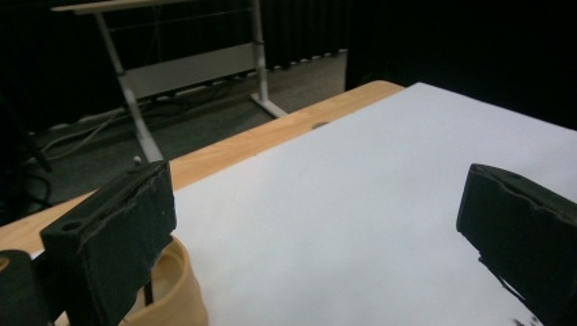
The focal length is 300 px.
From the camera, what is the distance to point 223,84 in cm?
229.7

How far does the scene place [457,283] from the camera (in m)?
0.257

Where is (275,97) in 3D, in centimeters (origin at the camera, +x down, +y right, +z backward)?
(-46.4, -9.1, -206.9)

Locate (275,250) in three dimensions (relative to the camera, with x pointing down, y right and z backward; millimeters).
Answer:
(86, -13, -292)

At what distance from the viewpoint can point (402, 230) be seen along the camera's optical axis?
30.6 cm

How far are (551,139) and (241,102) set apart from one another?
1.821 m

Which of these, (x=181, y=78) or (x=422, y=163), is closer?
(x=422, y=163)

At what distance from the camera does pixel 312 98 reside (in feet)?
6.689

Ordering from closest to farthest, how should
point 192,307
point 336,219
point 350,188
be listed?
point 192,307 < point 336,219 < point 350,188

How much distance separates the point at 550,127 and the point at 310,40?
7.352 feet

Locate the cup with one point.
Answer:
[172,288]

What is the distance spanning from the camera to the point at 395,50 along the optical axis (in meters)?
1.237

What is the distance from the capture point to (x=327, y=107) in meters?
0.575

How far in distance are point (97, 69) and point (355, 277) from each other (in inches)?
81.13

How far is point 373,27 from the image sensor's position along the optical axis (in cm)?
131.1

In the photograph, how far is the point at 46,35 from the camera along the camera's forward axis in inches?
61.80

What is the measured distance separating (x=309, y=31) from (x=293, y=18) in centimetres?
21.1

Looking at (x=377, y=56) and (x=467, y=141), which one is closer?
(x=467, y=141)
